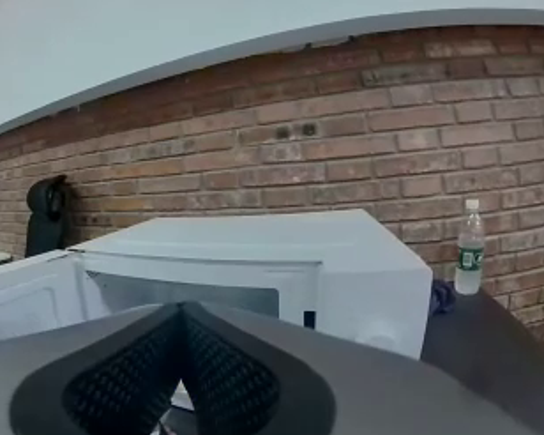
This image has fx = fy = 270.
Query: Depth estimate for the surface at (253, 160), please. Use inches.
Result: about 29.4 inches
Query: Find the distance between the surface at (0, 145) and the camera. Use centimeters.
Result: about 89.4 centimeters
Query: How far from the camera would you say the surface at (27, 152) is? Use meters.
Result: about 0.870 meters
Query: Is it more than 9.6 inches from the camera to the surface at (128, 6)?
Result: yes
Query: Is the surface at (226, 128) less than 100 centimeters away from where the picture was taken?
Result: yes
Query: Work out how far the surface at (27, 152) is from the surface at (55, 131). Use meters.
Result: about 0.251 meters
